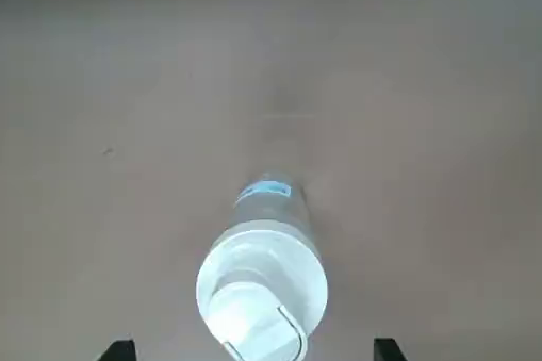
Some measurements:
gripper-frame offset to the condiment bottle in cm? Return JSON. Count right and down and forward as positive. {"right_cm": 0.2, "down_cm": -2.0, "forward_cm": -0.1}
